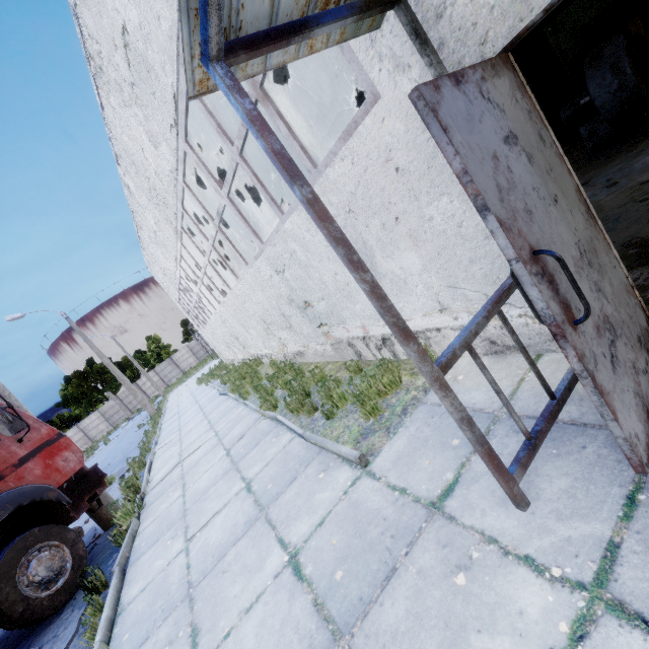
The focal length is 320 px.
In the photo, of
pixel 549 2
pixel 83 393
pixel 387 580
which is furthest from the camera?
pixel 83 393

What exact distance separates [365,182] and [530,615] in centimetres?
341

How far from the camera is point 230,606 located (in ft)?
9.36

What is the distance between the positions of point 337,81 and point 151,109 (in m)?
9.44

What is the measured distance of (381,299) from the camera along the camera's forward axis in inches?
67.5

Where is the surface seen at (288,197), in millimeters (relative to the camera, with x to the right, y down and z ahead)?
(-2685, -9492, 24203)

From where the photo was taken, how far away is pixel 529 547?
5.92 ft

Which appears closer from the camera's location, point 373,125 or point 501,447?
point 501,447

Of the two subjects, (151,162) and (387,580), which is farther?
(151,162)

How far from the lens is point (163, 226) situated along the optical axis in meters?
10.6

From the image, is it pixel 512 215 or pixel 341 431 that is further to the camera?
pixel 341 431

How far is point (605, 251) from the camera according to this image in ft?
6.86

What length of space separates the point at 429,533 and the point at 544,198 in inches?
88.0

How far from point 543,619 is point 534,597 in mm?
90

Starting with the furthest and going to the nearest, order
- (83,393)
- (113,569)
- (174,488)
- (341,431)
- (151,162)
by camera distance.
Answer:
(83,393) → (151,162) → (174,488) → (113,569) → (341,431)

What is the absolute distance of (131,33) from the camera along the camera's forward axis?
15.7ft

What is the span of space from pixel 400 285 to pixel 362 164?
4.71ft

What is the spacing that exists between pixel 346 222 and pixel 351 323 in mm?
1975

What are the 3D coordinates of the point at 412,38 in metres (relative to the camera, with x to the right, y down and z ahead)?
(0.57, -1.87, 2.12)

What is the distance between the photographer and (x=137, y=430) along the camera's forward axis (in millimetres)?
22297

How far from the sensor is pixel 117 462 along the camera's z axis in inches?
607

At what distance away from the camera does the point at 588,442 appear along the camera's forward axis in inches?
82.2

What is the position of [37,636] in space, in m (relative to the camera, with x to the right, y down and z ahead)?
(-4.29, 4.65, 4.84)
